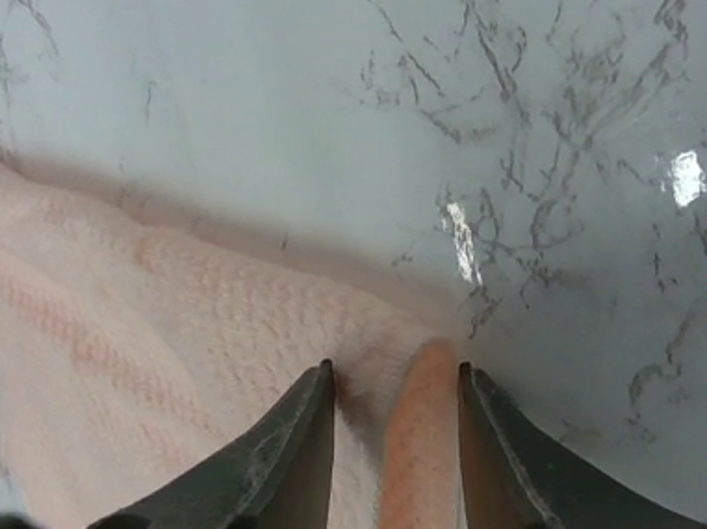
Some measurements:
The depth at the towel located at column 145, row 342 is twenty-two centimetres.
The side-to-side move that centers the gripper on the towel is eight centimetres to the left.
